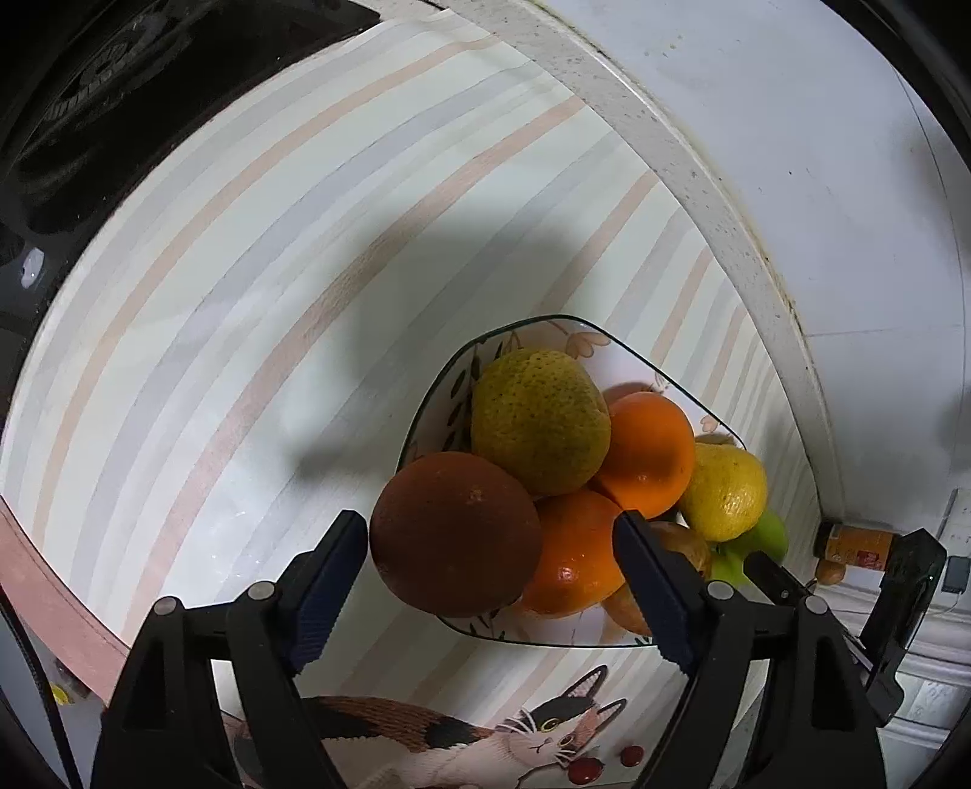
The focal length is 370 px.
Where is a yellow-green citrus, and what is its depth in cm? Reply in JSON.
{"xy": [539, 418], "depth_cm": 12.0}
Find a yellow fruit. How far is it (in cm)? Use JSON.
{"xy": [725, 495], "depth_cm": 18.2}
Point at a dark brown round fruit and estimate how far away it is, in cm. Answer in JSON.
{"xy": [456, 535], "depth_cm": 9.3}
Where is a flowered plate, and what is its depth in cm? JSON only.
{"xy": [549, 635], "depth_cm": 16.8}
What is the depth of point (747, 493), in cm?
17.5
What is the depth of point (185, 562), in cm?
12.1
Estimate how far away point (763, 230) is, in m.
0.211
